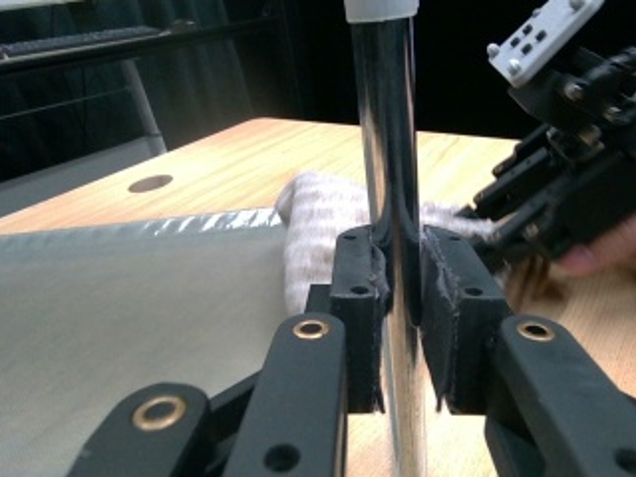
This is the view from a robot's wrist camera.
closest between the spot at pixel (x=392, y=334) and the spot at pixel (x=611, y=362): the spot at pixel (x=392, y=334)
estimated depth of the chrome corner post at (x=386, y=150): 8.9 centimeters
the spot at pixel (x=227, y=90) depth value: 229.6 centimeters
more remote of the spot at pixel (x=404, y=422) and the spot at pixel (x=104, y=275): the spot at pixel (x=104, y=275)
